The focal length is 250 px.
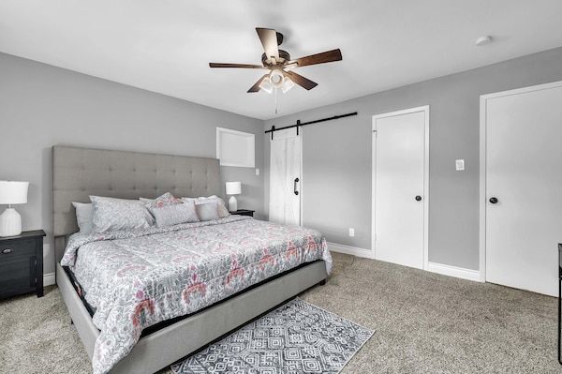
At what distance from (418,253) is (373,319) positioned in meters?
1.63

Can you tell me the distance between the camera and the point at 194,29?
2.18 metres

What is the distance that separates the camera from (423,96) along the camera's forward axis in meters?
3.27

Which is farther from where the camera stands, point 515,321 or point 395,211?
point 395,211

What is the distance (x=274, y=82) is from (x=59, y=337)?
2.72 meters

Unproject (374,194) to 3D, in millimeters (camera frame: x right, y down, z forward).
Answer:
(1410, 111, 3738)

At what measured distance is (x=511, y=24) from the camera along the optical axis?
2097 millimetres

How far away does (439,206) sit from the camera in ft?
10.4

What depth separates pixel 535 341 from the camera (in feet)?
6.00

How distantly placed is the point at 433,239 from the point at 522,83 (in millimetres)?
1977

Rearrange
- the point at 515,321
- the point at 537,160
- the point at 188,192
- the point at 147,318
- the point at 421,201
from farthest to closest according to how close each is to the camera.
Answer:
the point at 188,192 > the point at 421,201 > the point at 537,160 > the point at 515,321 > the point at 147,318

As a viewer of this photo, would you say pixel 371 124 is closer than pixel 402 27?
No

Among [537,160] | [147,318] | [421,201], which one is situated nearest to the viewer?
[147,318]

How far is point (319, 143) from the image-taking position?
173 inches

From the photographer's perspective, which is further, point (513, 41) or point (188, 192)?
point (188, 192)

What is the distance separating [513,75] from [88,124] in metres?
4.95

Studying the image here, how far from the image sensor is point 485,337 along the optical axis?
1.88 meters

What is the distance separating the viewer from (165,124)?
3.77m

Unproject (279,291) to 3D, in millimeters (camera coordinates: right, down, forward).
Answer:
(-11, 933, 2240)

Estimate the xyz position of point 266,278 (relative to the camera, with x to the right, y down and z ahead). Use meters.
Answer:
(-0.12, 0.80, 2.17)

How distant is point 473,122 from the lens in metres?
2.92

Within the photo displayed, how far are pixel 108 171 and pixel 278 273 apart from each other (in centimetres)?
251

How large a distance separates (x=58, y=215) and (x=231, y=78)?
2.53 meters
